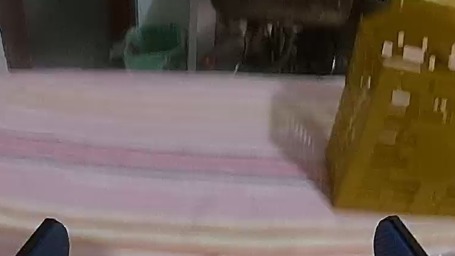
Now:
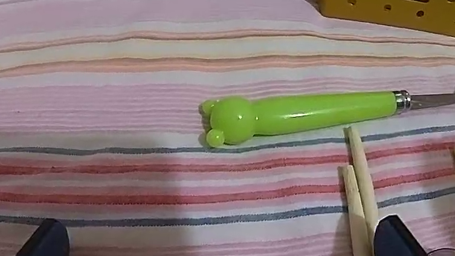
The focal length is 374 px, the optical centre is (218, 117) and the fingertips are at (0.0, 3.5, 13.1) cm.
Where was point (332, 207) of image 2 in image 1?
out of view
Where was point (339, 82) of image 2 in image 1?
out of view
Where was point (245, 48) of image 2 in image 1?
[276, 243]
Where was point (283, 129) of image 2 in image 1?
out of view
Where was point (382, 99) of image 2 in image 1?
out of view
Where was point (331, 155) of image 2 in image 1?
out of view
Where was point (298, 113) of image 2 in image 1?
out of view
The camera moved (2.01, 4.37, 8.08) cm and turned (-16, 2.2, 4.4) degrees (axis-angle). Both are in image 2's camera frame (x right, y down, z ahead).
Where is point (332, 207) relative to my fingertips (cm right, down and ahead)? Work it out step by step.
Match in image 1: out of view, so can't triangulate
Depth by eye ≈ 12.6 cm
Right of the camera ≈ 4.1 cm
Down from the camera ≈ 3.2 cm
Offset = (right, down, depth) - fingertips = (4.1, 3.2, 12.6) - (0.0, 3.5, 13.1) = (4.1, -0.3, -0.5) cm
Is that point where the fingertips would close? maybe
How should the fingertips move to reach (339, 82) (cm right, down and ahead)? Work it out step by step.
Match in image 1: out of view, so can't triangulate
Depth by eye ≈ 16.4 cm
Right of the camera ≈ 5.5 cm
Down from the camera ≈ -1.6 cm
Offset = (right, down, depth) - fingertips = (5.5, -1.6, 16.4) - (0.0, 3.5, 13.1) = (5.5, -5.1, 3.3) cm
Is that point where the fingertips would close? no
